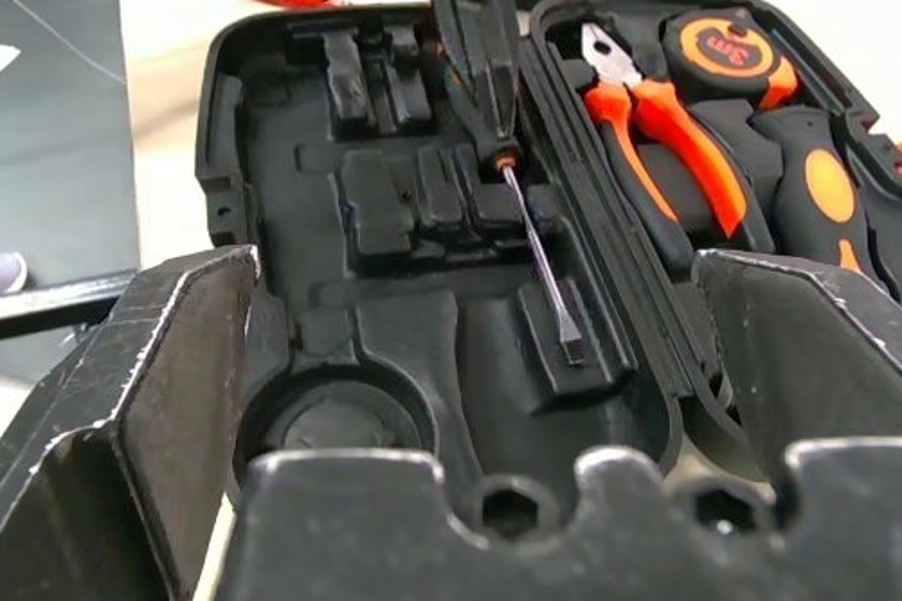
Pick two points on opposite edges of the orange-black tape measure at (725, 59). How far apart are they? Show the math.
Physical size ≈ 5.7 cm
Edges: (668, 59), (785, 59)
Size in the image = 785 - 668 = 117 px
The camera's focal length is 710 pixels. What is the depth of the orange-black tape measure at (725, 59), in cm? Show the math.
Depth = focal length × physical size / size in the image = 710 × 5.7 / 117 = 34.6 cm
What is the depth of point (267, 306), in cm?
23.4
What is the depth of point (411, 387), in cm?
21.8
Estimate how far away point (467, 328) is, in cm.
24.5
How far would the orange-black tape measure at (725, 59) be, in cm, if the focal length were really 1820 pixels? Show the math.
Depth = focal length × physical size / size in the image = 1820 × 5.7 / 117 = 88.7 cm
